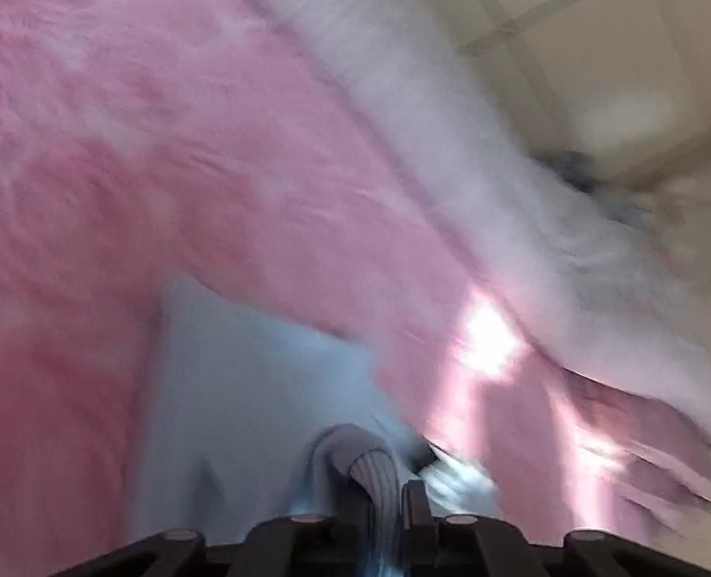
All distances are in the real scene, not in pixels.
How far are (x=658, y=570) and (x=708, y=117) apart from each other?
251.7cm

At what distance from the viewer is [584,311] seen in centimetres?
89.9

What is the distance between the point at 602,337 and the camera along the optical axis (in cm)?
90.0

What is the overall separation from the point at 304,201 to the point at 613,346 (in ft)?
2.135

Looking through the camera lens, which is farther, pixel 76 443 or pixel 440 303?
pixel 440 303

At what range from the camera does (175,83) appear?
402 mm

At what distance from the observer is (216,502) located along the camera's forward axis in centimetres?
24.7

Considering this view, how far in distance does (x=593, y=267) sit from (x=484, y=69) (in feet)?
3.897

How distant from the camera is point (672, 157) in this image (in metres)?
2.144

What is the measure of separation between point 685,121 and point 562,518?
1.997m

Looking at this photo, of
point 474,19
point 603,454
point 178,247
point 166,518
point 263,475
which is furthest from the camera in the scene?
point 474,19

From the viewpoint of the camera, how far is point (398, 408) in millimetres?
458

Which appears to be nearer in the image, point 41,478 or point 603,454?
point 41,478

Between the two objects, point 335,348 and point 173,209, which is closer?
point 173,209

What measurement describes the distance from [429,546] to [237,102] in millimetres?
437

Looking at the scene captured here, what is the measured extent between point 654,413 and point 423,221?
1.968ft

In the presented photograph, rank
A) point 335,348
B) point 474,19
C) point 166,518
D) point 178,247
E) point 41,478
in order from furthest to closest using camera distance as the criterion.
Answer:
1. point 474,19
2. point 335,348
3. point 178,247
4. point 166,518
5. point 41,478

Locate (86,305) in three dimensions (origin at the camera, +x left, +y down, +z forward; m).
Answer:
(0.121, 0.005, 0.245)

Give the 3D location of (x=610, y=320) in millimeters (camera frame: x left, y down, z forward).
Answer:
(-429, 47, 922)

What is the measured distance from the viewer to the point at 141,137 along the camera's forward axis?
341 millimetres

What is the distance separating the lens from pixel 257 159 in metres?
0.452

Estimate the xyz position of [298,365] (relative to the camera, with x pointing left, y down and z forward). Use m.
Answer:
(0.034, 0.046, 0.351)

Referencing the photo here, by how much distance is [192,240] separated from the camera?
340 millimetres
